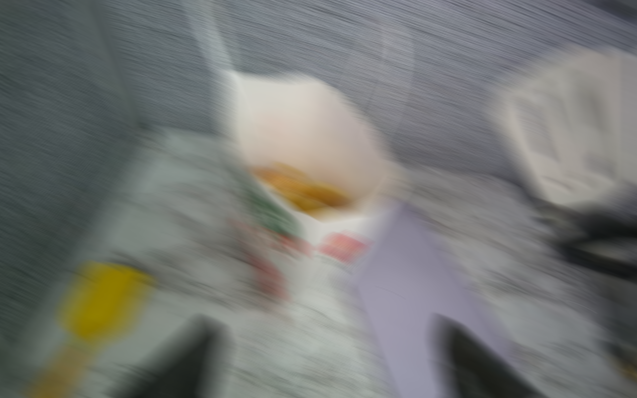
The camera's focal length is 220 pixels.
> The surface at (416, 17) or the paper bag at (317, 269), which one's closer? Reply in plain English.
Out of the paper bag at (317, 269) and the surface at (416, 17), closest to the camera is the paper bag at (317, 269).
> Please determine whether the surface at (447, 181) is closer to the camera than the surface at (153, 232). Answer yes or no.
no
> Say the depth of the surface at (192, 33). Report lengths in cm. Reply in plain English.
The z-distance from the camera to the surface at (192, 33) is 45.2 centimetres.
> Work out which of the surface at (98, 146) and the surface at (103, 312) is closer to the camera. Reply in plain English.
Checking the surface at (98, 146) against the surface at (103, 312), the one with less depth is the surface at (103, 312).
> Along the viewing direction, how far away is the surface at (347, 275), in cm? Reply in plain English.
From the viewpoint of this photo, the surface at (347, 275) is 42.8 centimetres away.
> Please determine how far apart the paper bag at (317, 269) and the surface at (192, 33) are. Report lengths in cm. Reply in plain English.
Taking depth into account, the paper bag at (317, 269) and the surface at (192, 33) are 51.7 centimetres apart.
